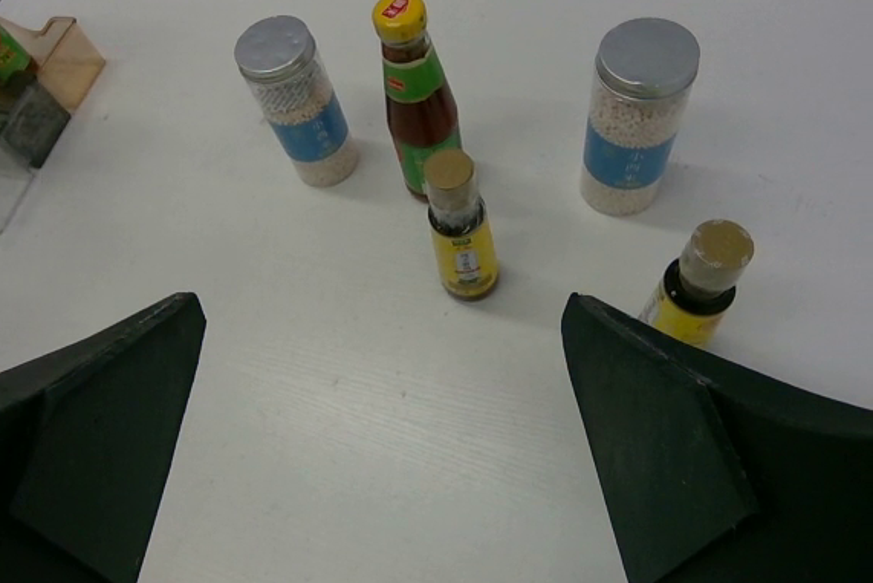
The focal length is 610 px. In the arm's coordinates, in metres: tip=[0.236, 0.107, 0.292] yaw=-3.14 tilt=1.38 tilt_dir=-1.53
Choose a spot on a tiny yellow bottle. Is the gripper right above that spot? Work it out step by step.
Tiny yellow bottle: pixel (700, 282)
Going straight down, the gripper lands at: (474, 471)
Offset right in the image: about 0.128 m
Offset up in the image: about 0.068 m
Image right, in the arm's axes = (cos(yaw), sin(yaw)) = (cos(-3.14), sin(-3.14)) = (-1.000, -0.002)
Image up, in the arm's axes = (-sin(yaw), cos(yaw)) = (0.002, -1.000)
Move = offset right * image right + offset up * image up = 0.128 * (-1.000, -0.002) + 0.068 * (0.002, -1.000) = (-0.128, -0.068) m
New position = tip + move = (0.236, 0.107) + (-0.128, -0.068) = (0.108, 0.039) m
Length of the move = sqrt((-0.128)^2 + (-0.068)^2) = 0.145 m
Lined up (within 0.02 m)? 0.145 >= 0.02, so no
